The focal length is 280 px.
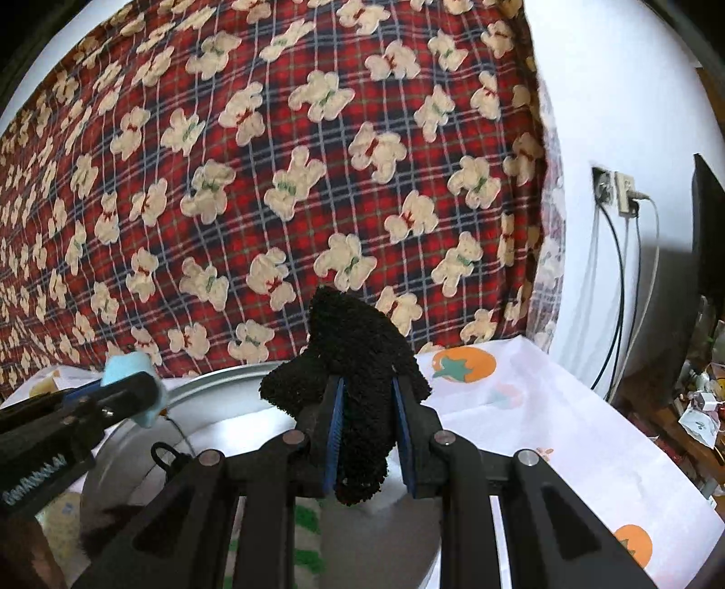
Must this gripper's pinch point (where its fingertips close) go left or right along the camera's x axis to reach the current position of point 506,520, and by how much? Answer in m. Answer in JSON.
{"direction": "right", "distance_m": 0.040}

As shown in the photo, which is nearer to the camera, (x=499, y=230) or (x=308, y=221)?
(x=308, y=221)

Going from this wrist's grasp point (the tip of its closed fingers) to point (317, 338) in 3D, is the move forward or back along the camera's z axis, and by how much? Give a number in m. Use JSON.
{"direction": "forward", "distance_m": 0.022}

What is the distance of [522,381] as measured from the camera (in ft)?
0.983

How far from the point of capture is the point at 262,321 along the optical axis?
1.155 feet

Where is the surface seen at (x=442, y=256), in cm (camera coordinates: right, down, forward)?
(10.2, -7.5, 35.8)

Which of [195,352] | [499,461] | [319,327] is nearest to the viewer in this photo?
[499,461]

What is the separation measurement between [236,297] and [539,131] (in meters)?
0.463

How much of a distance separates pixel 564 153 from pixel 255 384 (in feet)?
1.910

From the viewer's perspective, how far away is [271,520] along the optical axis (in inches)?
1.86

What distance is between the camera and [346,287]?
0.352 metres

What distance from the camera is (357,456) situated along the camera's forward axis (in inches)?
4.20

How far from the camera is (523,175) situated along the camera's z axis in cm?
30.4

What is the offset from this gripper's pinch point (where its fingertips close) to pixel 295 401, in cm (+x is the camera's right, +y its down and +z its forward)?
(-3.9, 1.2, 1.3)

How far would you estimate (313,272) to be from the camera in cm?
33.8

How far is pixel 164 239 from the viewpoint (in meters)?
0.276

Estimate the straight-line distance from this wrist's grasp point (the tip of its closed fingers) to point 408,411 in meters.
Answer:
0.038

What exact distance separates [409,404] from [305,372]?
6.9 centimetres

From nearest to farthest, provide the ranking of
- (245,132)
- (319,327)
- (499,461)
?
1. (499,461)
2. (319,327)
3. (245,132)

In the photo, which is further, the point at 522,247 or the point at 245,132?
the point at 522,247

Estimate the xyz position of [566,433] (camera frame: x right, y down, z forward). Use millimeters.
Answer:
(195, 118, 200)

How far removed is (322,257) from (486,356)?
26.0cm

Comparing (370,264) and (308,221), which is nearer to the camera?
(308,221)

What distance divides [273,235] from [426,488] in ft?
1.008

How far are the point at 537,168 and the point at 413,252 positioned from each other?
218 mm

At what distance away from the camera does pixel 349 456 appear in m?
0.107

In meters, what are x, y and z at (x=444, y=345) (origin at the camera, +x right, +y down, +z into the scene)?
(0.118, 0.050, 0.405)
